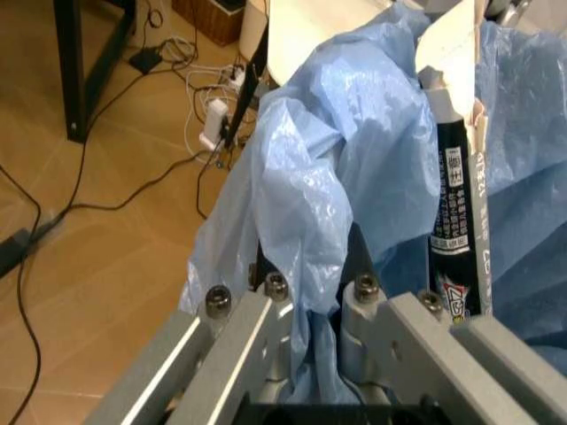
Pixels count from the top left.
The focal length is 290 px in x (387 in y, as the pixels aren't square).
Q1. I want to know how far pixel (112, 165) is from the camera. Answer in a sentence.
A1. From the look of it, pixel (112, 165) is 108.5 centimeters from the camera.

Q2. Estimate how far from the lens pixel (22, 293) is. Answer in a sentence.
A2. From the lens, pixel (22, 293) is about 77.0 centimeters away.

Q3. I want to know how far pixel (160, 160) is from the camera. Answer in a sentence.
A3. Pixel (160, 160) sits 118.8 centimeters from the camera.

Q4. What distance separates pixel (205, 33) from the camera? Answer in a sentence.
A4. The camera sees pixel (205, 33) at a depth of 183.0 centimeters.

Q5. Taking pixel (222, 126) as the reference, how far behind it is pixel (237, 57) in depth? Answer in a sentence.
A5. Taking pixel (222, 126) as the reference, pixel (237, 57) is farther away by 56.7 centimeters.

Q6. Guess how far pixel (39, 149) is from the lens. Answer in a sentence.
A6. The distance from the camera to pixel (39, 149) is 99.6 centimeters.

Q7. How far is pixel (205, 33) away from pixel (22, 293)? Answer in a sentence.
A7. Pixel (205, 33) and pixel (22, 293) are 149.5 centimeters apart.

